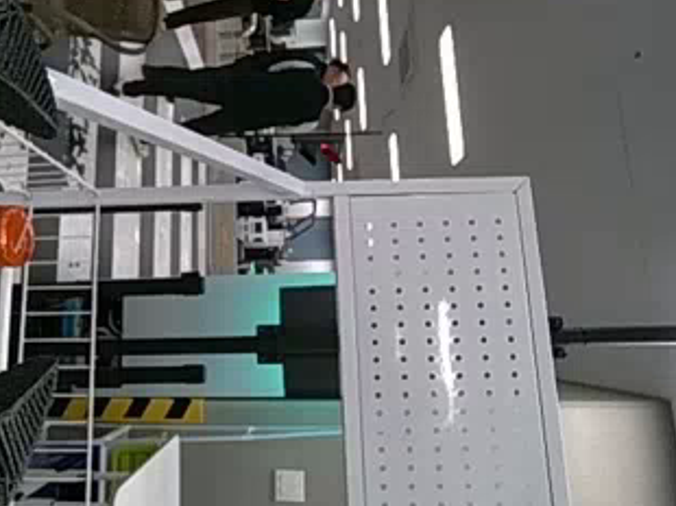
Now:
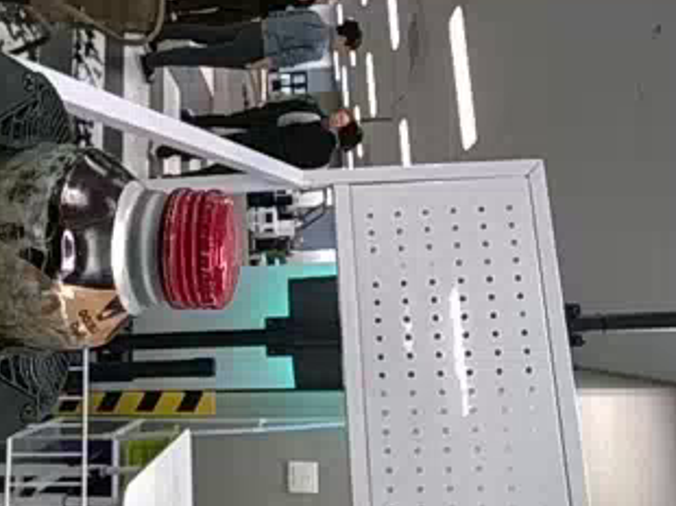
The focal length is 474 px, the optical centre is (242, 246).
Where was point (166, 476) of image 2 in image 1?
[154, 483]
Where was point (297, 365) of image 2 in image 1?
[288, 373]
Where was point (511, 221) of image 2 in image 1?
[499, 234]
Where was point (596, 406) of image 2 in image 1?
[577, 418]
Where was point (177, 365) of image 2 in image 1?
[168, 371]
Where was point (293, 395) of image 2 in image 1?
[282, 404]
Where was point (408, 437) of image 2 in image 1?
[401, 436]
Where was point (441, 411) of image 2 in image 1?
[432, 412]
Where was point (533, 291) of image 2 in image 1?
[519, 300]
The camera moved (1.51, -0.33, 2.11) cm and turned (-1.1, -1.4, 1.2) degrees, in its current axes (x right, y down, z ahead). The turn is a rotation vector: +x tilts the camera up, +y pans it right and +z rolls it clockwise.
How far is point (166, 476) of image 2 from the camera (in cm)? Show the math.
Match in image 1: (154, 483)
Lens distortion: small
Without the rotation = (154, 483) rotated by (1.1, 1.4, -1.2) degrees = (172, 472)
Disparity in x = 172 - 166 = 6 px, too small to triangulate
Estimated depth ≈ 134.1 cm
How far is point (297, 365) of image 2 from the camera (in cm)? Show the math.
Match in image 1: (288, 373)
Lens distortion: small
Without the rotation = (288, 373) rotated by (1.1, 1.4, -1.2) degrees = (302, 363)
Disparity in x = 302 - 297 = 5 px, too small to triangulate
Estimated depth ≈ 138.9 cm
